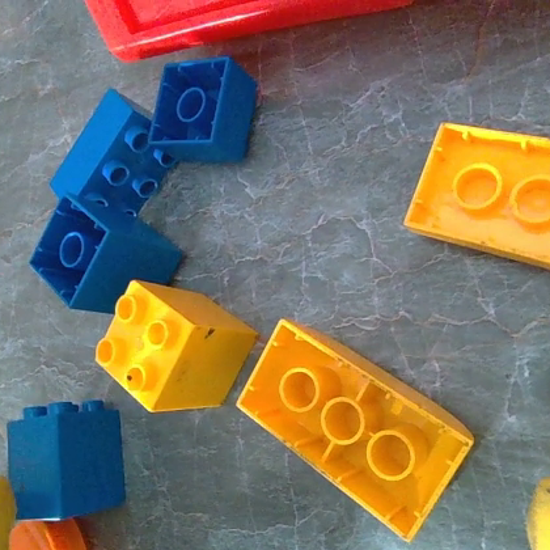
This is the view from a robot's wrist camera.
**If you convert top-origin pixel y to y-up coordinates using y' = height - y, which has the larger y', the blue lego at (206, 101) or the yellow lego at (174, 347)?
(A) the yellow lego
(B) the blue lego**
(B)

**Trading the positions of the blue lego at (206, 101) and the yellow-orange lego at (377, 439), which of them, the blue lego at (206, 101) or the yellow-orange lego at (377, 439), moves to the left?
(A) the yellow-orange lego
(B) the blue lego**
(A)

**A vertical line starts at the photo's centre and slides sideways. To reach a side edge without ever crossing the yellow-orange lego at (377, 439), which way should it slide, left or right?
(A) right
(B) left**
(B)

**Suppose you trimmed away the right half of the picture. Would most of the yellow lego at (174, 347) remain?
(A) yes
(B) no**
(A)

